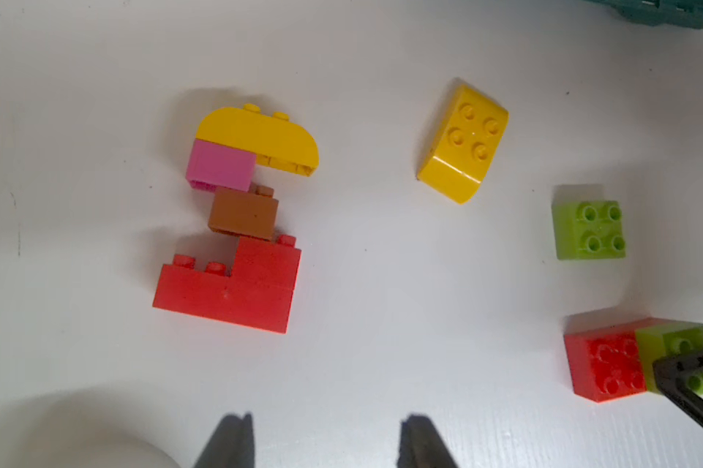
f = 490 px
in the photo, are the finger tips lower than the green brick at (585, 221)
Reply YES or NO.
YES.

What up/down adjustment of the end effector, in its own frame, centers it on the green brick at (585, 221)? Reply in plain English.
For the arm to point straight at the green brick at (585, 221), its up/down shift in the gripper's own frame is 6.6 cm down.

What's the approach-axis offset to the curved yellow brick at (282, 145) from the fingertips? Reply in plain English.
Along the gripper's pointing direction, the curved yellow brick at (282, 145) lies ahead of the fingertips by 16.5 cm.

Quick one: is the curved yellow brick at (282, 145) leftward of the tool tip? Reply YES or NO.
YES

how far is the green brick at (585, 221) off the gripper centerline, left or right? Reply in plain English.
Measured sideways from the fingers, the position of the green brick at (585, 221) is 14.7 cm right.

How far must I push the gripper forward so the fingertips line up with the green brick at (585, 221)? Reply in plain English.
The gripper's remaining advance to be level with the green brick at (585, 221) is 17.4 cm.

